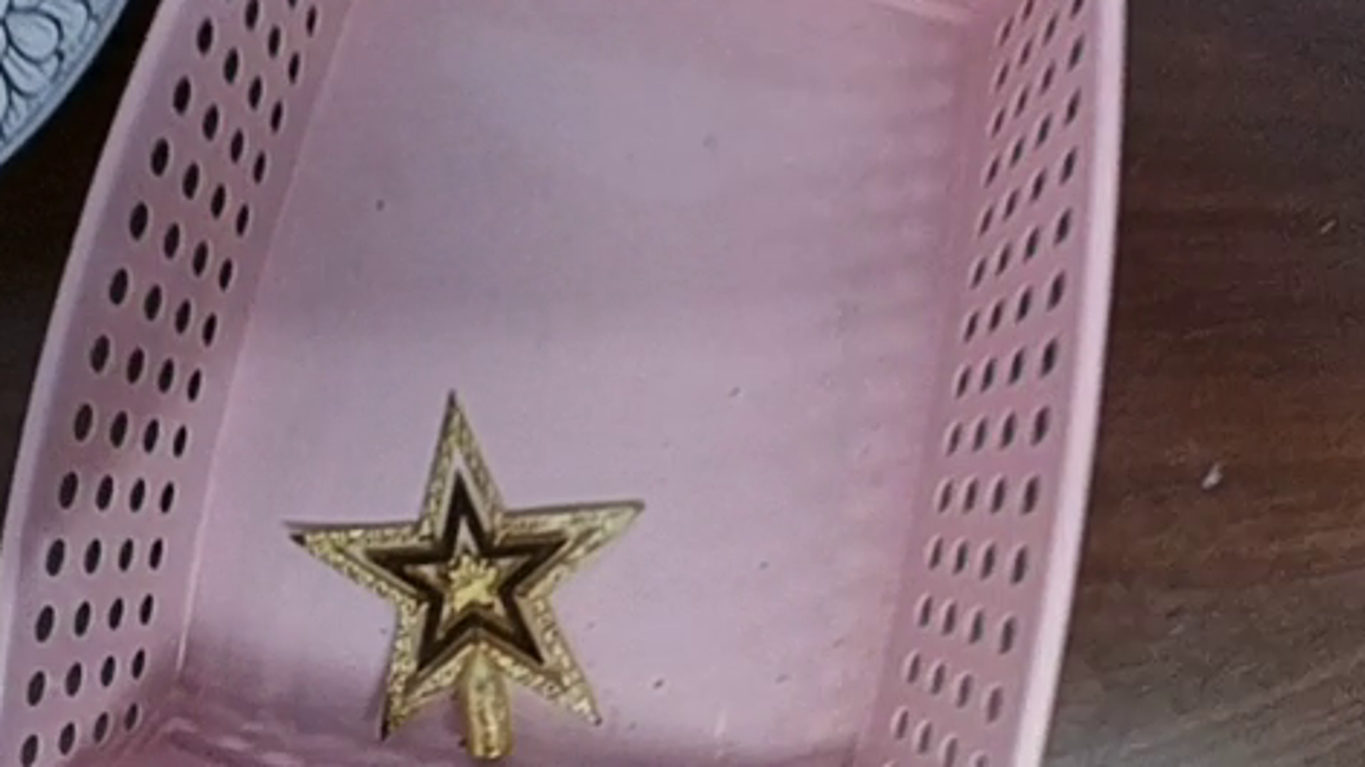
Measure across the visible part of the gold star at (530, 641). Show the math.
Physical size ≈ 7.2 cm
Opposite edges: (419, 511), (597, 720)
Size in pixels = √((597 − 419)² + (720 − 511)²) = 275 px
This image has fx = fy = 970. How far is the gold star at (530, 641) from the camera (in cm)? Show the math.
Depth = focal length × physical size / size in pixels = 970 × 7.2 / 275 = 25.4 cm
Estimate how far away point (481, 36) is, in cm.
27.2
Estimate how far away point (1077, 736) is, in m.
0.25
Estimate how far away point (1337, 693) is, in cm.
26.4
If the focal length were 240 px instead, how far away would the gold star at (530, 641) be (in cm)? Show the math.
Depth = focal length × physical size / size in pixels = 240 × 7.2 / 275 = 6.3 cm
